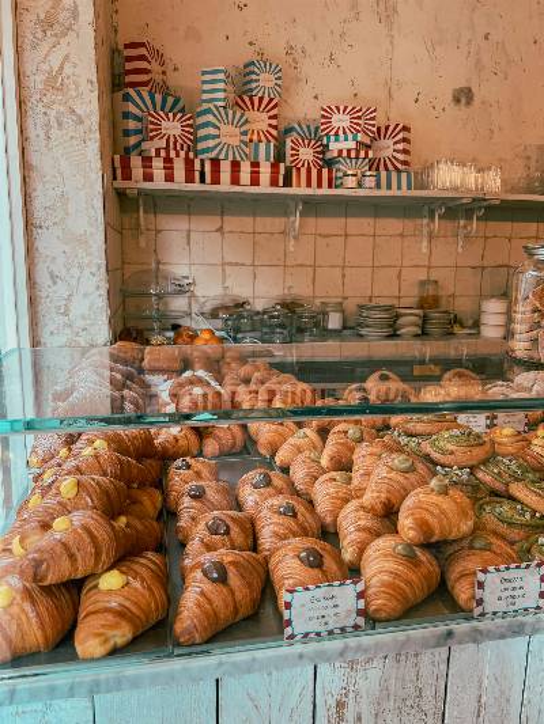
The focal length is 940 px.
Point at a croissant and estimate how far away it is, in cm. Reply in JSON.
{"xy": [121, 605], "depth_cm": 93.6}
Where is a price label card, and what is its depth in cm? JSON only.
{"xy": [324, 609], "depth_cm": 95.7}
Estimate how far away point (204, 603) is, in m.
0.95
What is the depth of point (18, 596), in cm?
92.4
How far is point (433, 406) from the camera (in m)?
0.98
